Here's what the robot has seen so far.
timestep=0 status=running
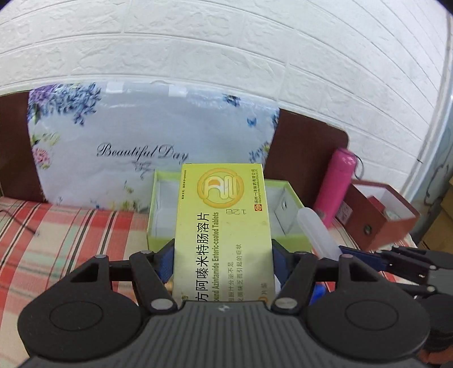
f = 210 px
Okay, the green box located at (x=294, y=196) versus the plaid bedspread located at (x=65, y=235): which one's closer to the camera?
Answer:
the plaid bedspread
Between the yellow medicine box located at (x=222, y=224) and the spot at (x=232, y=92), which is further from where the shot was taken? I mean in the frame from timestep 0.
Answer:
the spot at (x=232, y=92)
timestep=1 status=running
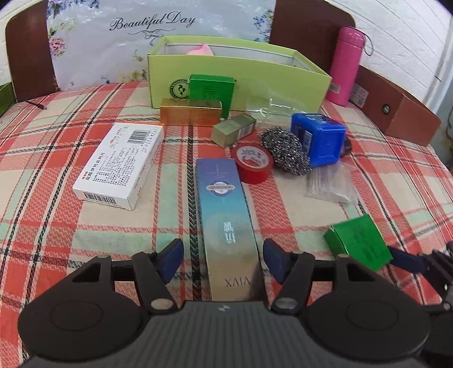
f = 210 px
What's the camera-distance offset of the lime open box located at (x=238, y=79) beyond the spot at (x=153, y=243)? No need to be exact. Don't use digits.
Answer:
four inches
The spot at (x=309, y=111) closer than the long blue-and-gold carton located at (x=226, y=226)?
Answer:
no
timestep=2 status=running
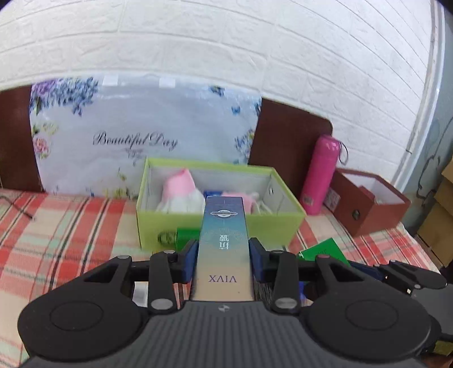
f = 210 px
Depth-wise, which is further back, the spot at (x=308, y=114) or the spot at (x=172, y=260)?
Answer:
the spot at (x=308, y=114)
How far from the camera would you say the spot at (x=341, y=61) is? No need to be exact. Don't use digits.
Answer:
fifteen inches
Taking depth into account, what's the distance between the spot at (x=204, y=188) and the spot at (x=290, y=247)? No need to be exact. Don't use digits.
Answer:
nine inches
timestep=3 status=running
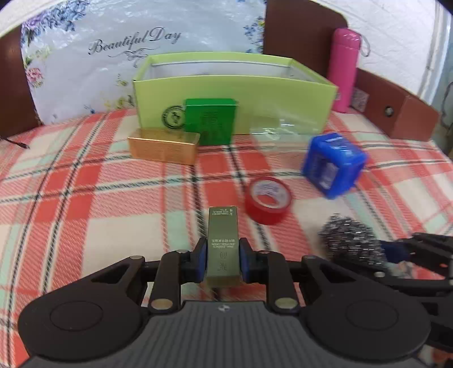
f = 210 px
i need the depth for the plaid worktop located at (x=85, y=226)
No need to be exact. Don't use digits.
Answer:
seven inches
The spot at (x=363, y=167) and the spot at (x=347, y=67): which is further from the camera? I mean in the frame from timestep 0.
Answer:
the spot at (x=363, y=167)
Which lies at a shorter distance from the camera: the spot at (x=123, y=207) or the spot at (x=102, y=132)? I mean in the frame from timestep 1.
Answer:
the spot at (x=123, y=207)
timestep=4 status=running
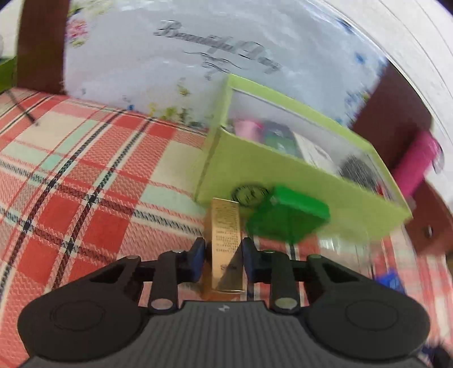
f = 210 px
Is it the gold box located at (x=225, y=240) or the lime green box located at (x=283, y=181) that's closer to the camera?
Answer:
the gold box
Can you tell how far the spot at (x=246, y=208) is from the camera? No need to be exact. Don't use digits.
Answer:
eight inches
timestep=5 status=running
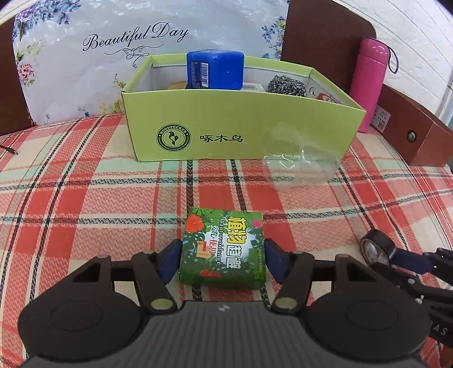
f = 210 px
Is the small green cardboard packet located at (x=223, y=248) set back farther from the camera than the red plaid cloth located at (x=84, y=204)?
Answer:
no
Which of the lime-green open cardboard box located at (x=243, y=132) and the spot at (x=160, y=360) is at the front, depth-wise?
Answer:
the spot at (x=160, y=360)
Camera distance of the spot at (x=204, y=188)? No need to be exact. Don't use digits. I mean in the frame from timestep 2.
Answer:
eighteen inches
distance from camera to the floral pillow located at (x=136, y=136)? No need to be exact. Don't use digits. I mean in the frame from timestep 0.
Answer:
thirteen inches
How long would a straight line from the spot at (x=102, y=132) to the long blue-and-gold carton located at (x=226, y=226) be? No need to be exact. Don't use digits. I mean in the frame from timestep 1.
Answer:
nine inches
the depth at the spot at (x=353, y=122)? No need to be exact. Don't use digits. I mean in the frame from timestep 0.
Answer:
seventeen inches
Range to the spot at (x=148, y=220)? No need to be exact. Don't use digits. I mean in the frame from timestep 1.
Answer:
seven inches
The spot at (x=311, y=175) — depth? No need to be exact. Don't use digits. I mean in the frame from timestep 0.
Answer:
eighteen inches
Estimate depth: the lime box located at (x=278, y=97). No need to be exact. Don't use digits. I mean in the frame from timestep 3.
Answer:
ten inches
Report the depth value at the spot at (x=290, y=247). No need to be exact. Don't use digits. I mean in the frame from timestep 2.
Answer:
sixteen inches
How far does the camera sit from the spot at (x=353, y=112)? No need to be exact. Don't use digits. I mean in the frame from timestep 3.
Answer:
sixteen inches
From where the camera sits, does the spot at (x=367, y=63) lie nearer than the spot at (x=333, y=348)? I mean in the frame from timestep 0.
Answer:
no
